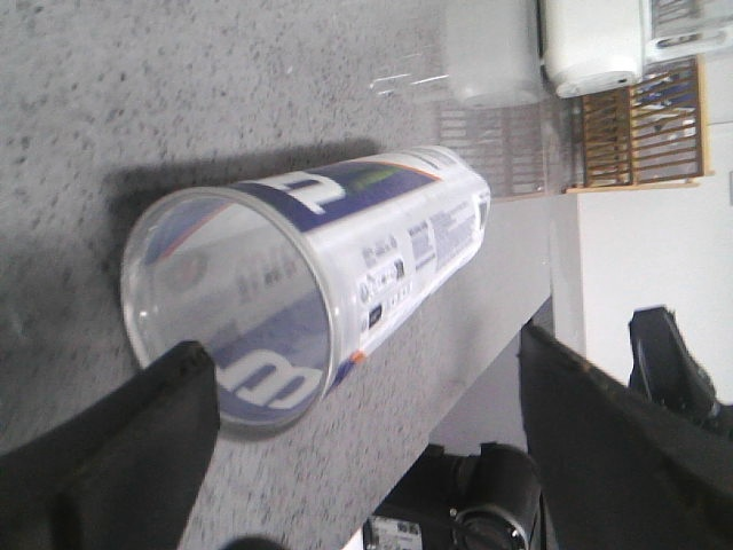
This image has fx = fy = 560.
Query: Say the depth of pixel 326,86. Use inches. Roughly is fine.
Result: Approx. 11 inches
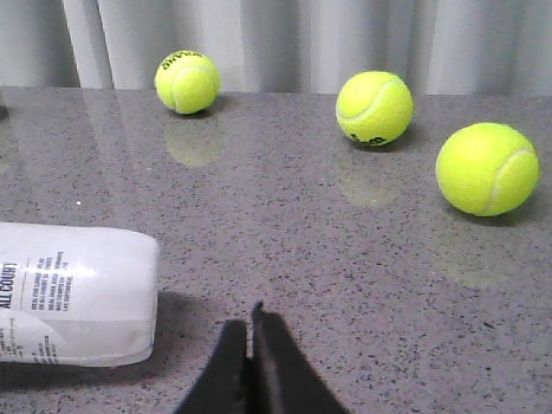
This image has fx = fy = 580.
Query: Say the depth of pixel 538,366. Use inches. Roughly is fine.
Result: Approx. 12 inches
